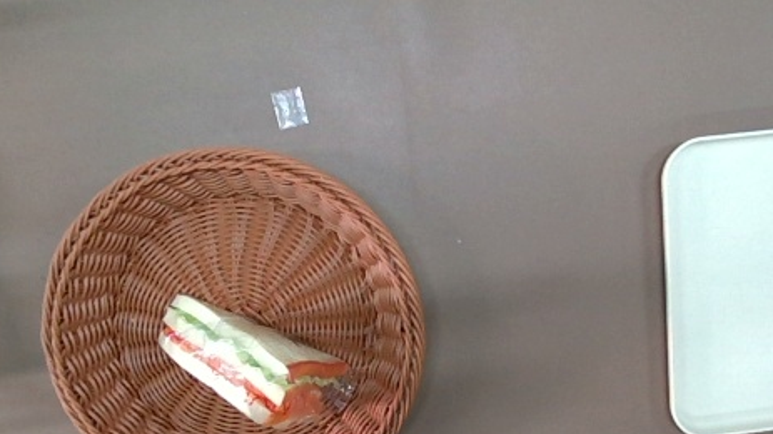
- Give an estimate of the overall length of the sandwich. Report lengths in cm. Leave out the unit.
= 15.8
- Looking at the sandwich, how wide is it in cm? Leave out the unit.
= 6.4
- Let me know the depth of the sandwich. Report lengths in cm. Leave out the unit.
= 46.0
